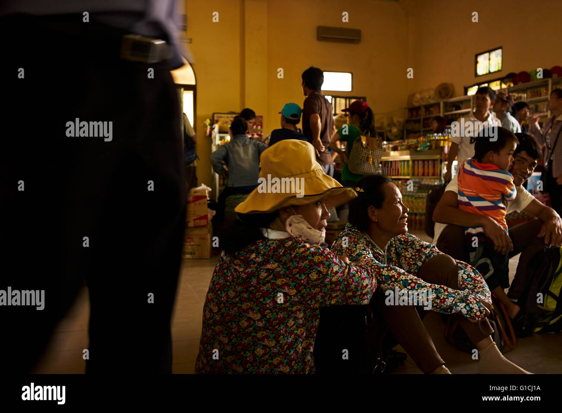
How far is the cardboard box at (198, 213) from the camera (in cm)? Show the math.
Edge pixels: (197, 195), (197, 227)
Real size ≈ 31.9 cm
Apparent size = 227 − 195 = 32 px
Focal length ≈ 450 px
Depth = focal length × real size / apparent size = 450 × 31.9 / 32 = 448.6 cm
